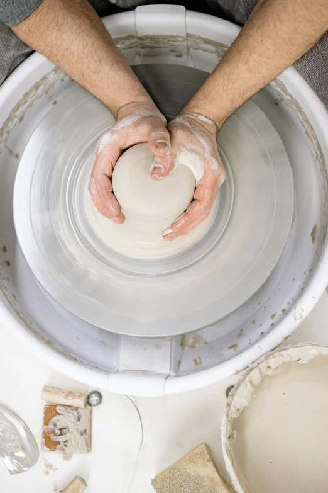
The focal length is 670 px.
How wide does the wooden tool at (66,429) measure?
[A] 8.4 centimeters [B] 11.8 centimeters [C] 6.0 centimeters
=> C
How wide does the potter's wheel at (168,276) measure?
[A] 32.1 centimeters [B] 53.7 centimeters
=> A
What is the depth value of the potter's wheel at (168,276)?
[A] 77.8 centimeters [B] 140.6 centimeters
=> A
